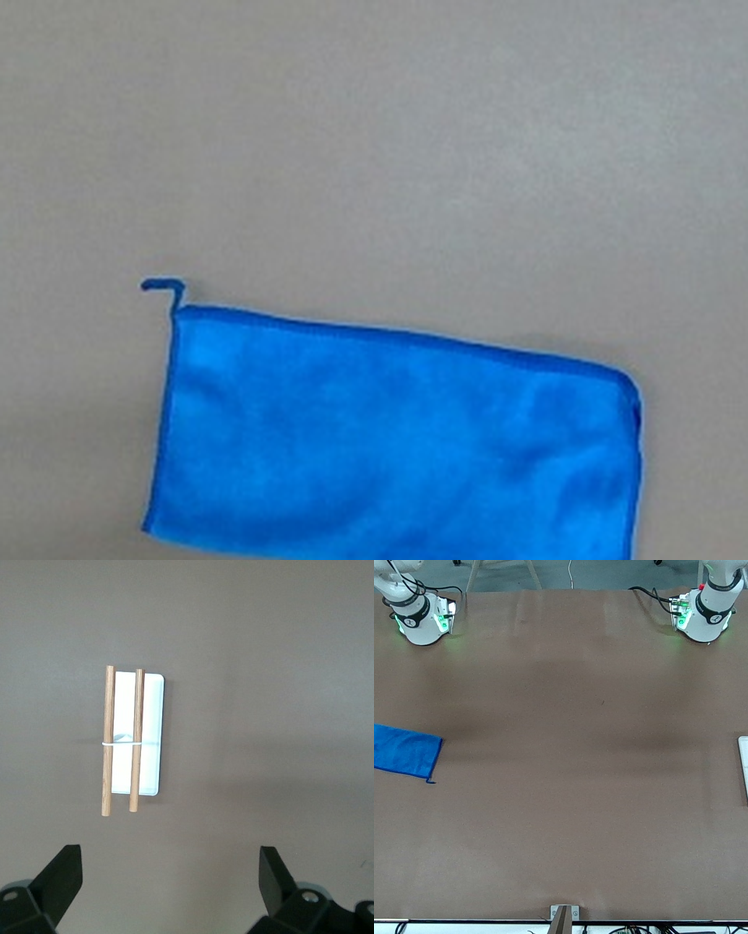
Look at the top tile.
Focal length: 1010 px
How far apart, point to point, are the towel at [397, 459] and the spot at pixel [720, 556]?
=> Best guess: 0.206 metres.
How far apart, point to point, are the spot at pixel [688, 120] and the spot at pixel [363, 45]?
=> Best guess: 0.196 metres.
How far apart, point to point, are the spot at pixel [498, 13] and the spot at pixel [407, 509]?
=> Best guess: 0.299 metres.
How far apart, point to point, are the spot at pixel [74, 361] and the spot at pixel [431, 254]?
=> Best guess: 0.227 metres.
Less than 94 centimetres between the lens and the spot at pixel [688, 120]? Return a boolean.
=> true
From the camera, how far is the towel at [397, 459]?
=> Approximately 0.612 metres.
